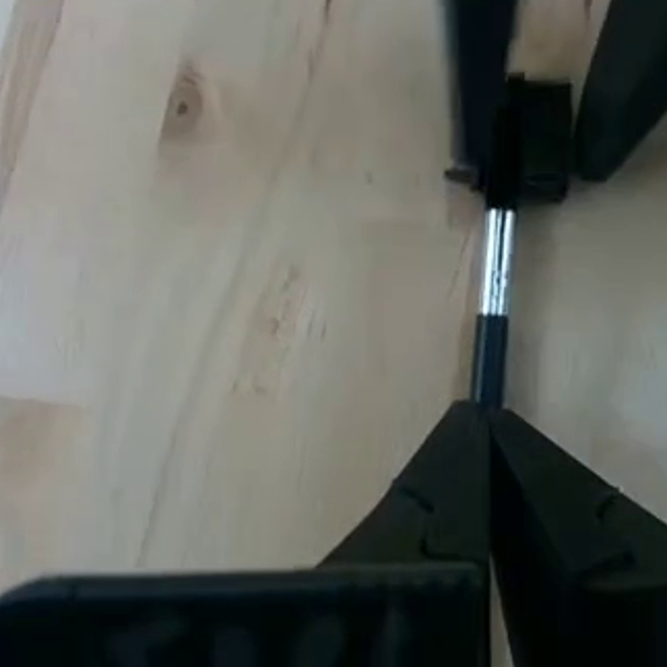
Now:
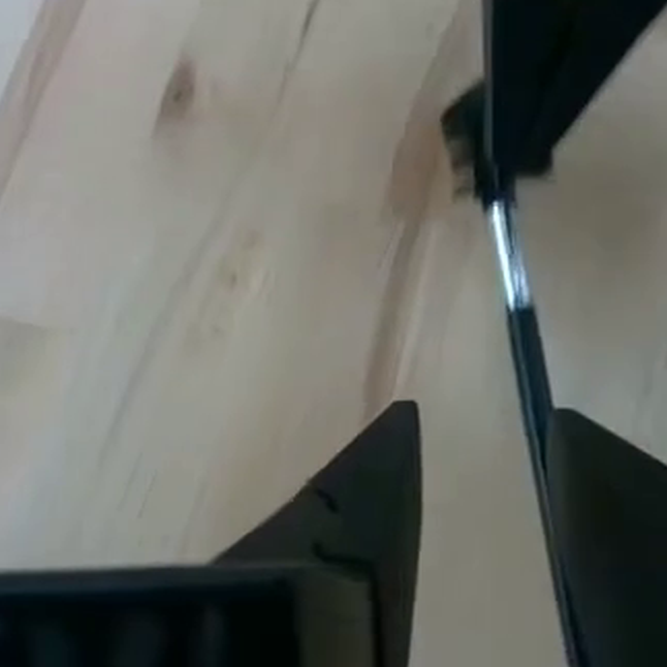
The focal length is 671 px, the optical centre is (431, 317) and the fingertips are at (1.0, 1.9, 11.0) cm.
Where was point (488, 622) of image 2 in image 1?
out of view
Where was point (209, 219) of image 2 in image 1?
[236, 255]
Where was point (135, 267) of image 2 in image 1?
[154, 321]
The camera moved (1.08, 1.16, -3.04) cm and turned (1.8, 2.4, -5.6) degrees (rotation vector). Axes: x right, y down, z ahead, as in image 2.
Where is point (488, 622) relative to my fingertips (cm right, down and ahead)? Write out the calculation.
Match in image 1: out of view, so can't triangulate
Depth ≈ 14.1 cm
Right of the camera = (x - centre x) · depth / focal length = (488 - 431) · 14.1 / 671 = 1.2 cm
Down from the camera = (y - centre y) · depth / focal length = (622 - 317) · 14.1 / 671 = 6.4 cm
Offset = (right, down, depth) - fingertips = (1.2, 6.4, 14.1) - (1.0, 1.9, 11.0) = (0.2, 4.5, 3.1) cm
Between the fingers? no
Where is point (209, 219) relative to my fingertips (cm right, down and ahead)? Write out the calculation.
Match in image 1: (236, 255)
Lens distortion: small
Corrected for the turn = (236, 255) rotated by (-1.8, -2.4, 5.6) degrees = (212, 255)
Parallax in y = 255 - 219 = 36 px
Pixels from centre = 255 - 317 = -62 px
Depth = (focal length · move down - pixels from centre · move ahead) / parallax = (671 · 1.16 - (-62) · (-3.04)) / 36 = (778.36 - 188.48) / 36 = 589.88 / 36 = 16.4 cm
Right of the camera = (x - centre x) · depth / focal length = (209 - 431) · 16.4 / 671 = -5.4 cm
Down from the camera = (y - centre y) · depth / focal length = (219 - 317) · 16.4 / 671 = -2.4 cm
Offset = (right, down, depth) - fingertips = (-5.4, -2.4, 16.4) - (1.0, 1.9, 11.0) = (-6.4, -4.3, 5.4) cm
Between the fingers? no
